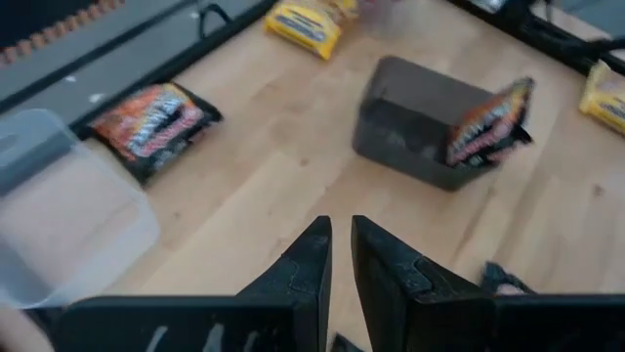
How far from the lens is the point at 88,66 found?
1530 mm

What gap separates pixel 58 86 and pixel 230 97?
57.72 inches

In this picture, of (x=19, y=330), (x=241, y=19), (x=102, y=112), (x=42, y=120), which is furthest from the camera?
(x=241, y=19)

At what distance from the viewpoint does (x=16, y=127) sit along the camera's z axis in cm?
35.2

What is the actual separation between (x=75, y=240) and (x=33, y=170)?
0.11 m

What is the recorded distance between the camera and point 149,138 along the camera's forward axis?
1.332 feet

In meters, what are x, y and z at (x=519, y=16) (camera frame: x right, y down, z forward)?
(0.413, -0.329, 0.632)

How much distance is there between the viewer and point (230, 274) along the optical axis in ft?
1.23

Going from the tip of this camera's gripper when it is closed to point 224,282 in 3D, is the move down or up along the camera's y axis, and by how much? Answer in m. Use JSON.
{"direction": "down", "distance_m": 0.102}

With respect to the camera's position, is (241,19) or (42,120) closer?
(42,120)

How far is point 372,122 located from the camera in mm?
504

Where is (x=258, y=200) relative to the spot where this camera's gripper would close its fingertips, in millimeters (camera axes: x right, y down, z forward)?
(-85, 10, 313)

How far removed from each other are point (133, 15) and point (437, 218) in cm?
198.5

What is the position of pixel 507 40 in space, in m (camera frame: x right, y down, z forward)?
(0.396, -0.285, 0.644)

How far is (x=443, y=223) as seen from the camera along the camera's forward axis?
439 millimetres

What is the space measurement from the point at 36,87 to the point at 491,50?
1832 mm

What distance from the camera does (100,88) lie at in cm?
147.8

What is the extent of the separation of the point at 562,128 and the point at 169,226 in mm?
653

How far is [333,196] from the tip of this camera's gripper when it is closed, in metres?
0.33

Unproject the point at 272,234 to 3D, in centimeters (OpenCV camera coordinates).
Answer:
(-5.3, 7.0, 40.3)

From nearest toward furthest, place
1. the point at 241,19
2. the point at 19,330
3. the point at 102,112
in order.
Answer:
the point at 19,330
the point at 102,112
the point at 241,19

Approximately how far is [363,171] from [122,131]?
329 millimetres

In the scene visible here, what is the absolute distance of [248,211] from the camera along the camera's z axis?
1.356 feet

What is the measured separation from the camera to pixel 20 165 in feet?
1.23

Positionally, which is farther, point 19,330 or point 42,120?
point 42,120

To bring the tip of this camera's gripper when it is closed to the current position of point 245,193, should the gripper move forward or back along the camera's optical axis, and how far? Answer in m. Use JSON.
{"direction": "forward", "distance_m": 0.315}

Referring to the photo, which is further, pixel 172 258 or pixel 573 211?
pixel 573 211
